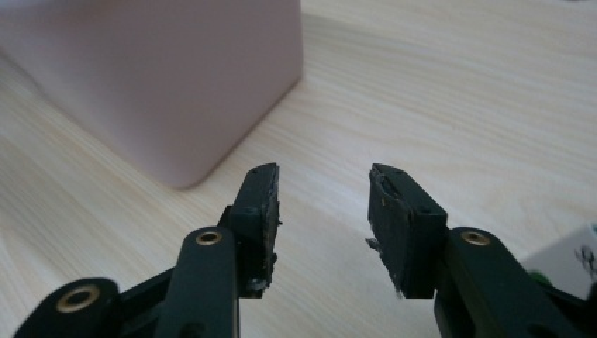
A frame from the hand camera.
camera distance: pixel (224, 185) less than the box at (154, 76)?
no
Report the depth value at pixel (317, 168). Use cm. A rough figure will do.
20
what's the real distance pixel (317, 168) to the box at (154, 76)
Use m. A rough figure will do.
0.11
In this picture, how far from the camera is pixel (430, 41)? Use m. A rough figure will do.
0.26
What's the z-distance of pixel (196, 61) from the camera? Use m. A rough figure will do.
0.16
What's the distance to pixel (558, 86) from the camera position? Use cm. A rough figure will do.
22
